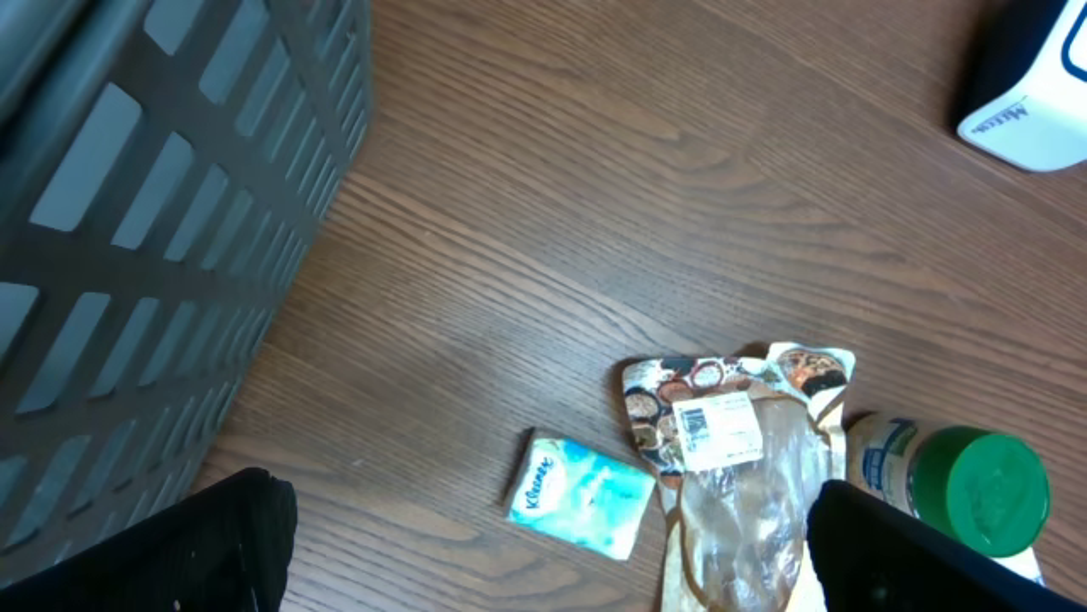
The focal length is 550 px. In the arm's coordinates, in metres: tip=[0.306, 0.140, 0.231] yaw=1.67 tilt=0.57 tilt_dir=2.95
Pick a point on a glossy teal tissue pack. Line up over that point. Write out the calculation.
Glossy teal tissue pack: at (580, 493)
Where the gripper would land: (471, 396)
Gap right in the picture ≈ 0.060 m
Gap up in the picture ≈ -0.052 m
Picture right, in the arm's axes = (cos(yaw), sin(yaw)) = (cos(1.67), sin(1.67)) = (-0.099, 0.995)
Picture up, in the arm's axes = (-sin(yaw), cos(yaw)) = (-0.995, -0.099)
Move = gap right × picture right + gap up × picture up = 0.060 × (-0.099, 0.995) + (-0.052) × (-0.995, -0.099) = (0.046, 0.065) m
New position = tip + move = (0.306, 0.140) + (0.046, 0.065) = (0.352, 0.205) m
Distance to move = √(0.046² + 0.065²) = 0.080 m
Lined up before moving (within 0.02 m)? 0.080 ≥ 0.02, so no
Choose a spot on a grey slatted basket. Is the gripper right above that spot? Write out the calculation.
Grey slatted basket: at (187, 102)
Where the gripper would land: (471, 396)
Gap right in the picture ≈ -0.074 m
Gap up in the picture ≈ 0.079 m
Picture right, in the arm's axes = (cos(yaw), sin(yaw)) = (cos(1.67), sin(1.67)) = (-0.099, 0.995)
Picture up, in the arm's axes = (-sin(yaw), cos(yaw)) = (-0.995, -0.099)
Move = gap right × picture right + gap up × picture up = -0.074 × (-0.099, 0.995) + 0.079 × (-0.995, -0.099) = (-0.071, -0.081) m
New position = tip + move = (0.306, 0.140) + (-0.071, -0.081) = (0.235, 0.059) m
Distance to move = √((-0.071)² + (-0.081)²) = 0.108 m
Lined up (within 0.02 m)? 0.108 ≥ 0.02, so no
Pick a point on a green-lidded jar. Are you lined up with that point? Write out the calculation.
Green-lidded jar: at (960, 475)
Where the gripper would land: (471, 396)
Gap right in the picture ≈ 0.253 m
Gap up in the picture ≈ -0.036 m
Picture right, in the arm's axes = (cos(yaw), sin(yaw)) = (cos(1.67), sin(1.67)) = (-0.099, 0.995)
Picture up, in the arm's axes = (-sin(yaw), cos(yaw)) = (-0.995, -0.099)
Move = gap right × picture right + gap up × picture up = 0.253 × (-0.099, 0.995) + (-0.036) × (-0.995, -0.099) = (0.011, 0.255) m
New position = tip + move = (0.306, 0.140) + (0.011, 0.255) = (0.317, 0.395) m
Distance to move = √(0.011² + 0.255²) = 0.255 m
Lined up (within 0.02 m)? 0.255 ≥ 0.02, so no
